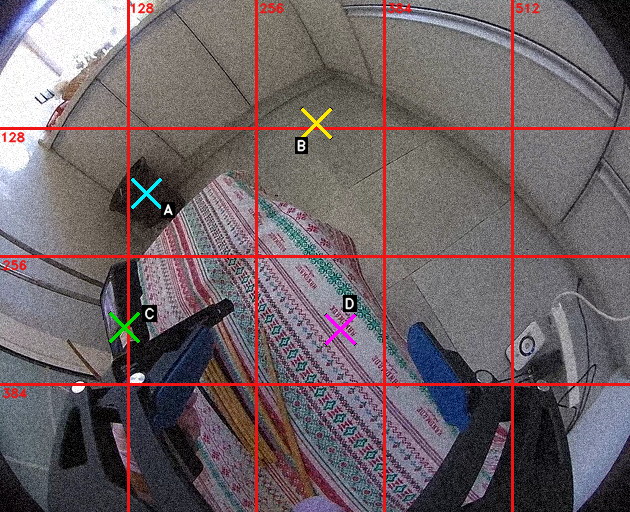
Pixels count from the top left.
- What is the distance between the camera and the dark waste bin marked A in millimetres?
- Roughly 765 mm.
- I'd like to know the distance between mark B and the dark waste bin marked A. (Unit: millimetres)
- approx 720 mm
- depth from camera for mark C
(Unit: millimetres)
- The camera is 150 mm from mark C.
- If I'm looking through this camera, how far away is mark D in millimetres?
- It's about 245 mm away.
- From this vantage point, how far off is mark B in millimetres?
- Close to 831 mm.
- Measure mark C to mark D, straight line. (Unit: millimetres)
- Estimated: 208 mm.
